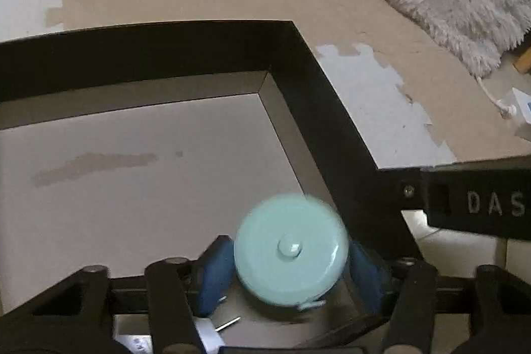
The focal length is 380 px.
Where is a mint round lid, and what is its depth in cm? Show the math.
Location: (291, 245)
Edge pixels: (234, 248), (347, 252)
Size in the image = sqrt((347 - 234)^2 + (252 - 248)^2) = 113 px
Actual size: about 4.3 cm
Depth = focal length * actual size / size in the image = 380 * 4.3 / 113 = 14.5 cm
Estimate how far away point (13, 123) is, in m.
0.18
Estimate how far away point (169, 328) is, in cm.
7.0
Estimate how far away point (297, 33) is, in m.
0.22
